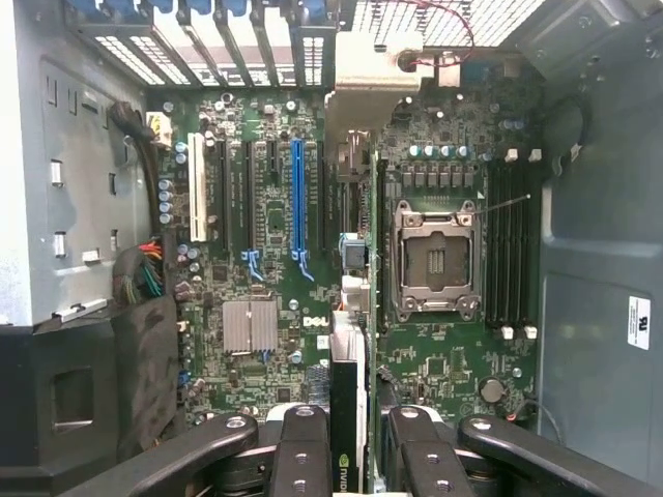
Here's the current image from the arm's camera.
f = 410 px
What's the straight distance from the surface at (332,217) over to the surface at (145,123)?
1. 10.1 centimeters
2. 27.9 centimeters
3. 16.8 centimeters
3
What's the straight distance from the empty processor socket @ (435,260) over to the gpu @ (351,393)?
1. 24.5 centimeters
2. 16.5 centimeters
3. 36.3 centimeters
1
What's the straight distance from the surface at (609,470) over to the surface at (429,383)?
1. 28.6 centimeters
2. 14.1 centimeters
1
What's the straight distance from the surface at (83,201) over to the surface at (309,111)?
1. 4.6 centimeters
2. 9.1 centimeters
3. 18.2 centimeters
3
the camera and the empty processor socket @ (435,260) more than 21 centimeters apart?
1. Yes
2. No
1
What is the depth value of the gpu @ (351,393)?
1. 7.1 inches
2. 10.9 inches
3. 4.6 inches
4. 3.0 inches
3
